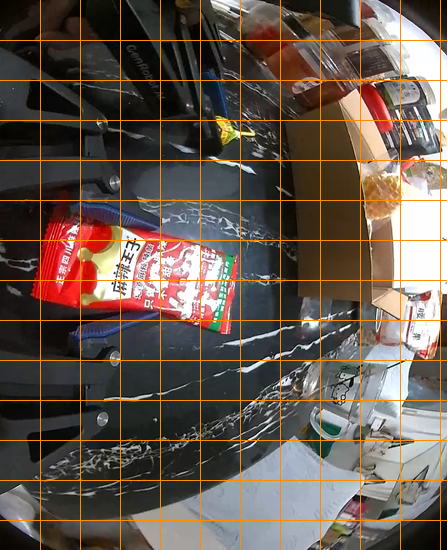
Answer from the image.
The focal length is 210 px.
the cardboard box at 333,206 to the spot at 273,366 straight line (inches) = 7.0
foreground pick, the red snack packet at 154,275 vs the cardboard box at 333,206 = red snack packet
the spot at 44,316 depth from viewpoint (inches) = 3.5
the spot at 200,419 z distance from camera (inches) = 5.9
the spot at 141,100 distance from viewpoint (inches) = 4.6
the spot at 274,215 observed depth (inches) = 8.0
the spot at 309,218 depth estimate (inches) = 8.2
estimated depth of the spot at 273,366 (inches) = 8.0
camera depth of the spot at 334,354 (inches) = 12.4
